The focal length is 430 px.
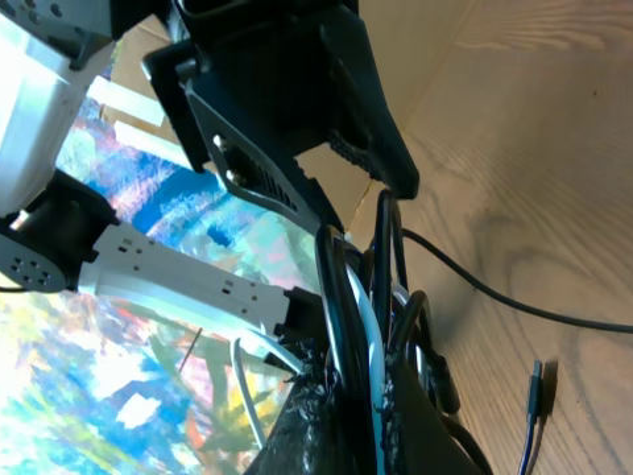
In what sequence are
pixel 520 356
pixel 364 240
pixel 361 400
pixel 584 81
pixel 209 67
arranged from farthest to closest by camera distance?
pixel 364 240
pixel 584 81
pixel 520 356
pixel 209 67
pixel 361 400

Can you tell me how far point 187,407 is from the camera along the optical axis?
1209mm

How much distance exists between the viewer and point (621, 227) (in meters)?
0.297

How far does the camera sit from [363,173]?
3.183 feet

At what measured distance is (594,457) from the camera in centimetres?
25.0

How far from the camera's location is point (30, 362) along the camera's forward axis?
3.699 ft

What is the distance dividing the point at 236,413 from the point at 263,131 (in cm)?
120.5

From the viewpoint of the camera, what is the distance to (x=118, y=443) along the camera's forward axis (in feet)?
4.081

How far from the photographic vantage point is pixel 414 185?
6.39 inches

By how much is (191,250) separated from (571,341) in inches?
35.39

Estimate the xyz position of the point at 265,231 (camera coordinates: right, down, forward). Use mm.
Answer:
(-120, -14, 1037)

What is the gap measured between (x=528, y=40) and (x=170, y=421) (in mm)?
1242

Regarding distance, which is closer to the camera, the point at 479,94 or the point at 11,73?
the point at 11,73

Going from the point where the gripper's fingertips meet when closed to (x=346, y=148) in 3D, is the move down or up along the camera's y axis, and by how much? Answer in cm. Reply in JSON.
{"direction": "up", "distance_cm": 7.7}

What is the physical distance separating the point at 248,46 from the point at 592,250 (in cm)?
29.0

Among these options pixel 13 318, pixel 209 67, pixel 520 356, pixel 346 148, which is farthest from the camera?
pixel 13 318

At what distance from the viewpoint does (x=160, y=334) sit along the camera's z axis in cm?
111.6

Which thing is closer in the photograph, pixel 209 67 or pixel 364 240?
pixel 209 67

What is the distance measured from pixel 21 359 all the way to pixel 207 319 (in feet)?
3.207

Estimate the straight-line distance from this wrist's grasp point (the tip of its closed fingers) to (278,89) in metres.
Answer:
0.141

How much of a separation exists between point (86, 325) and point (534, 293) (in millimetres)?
1081

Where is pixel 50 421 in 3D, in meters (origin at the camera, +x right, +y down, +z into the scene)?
(-0.724, 0.503, 1.200)

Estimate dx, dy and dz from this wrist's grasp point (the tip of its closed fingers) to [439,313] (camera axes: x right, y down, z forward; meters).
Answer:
(0.137, 0.053, 0.390)

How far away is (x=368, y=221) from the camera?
88.2cm

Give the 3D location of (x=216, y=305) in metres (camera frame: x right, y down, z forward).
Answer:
(-0.096, 0.066, 0.421)

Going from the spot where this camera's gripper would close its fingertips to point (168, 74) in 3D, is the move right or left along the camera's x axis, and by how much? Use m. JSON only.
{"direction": "left", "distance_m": 0.067}

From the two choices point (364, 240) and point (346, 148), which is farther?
point (364, 240)
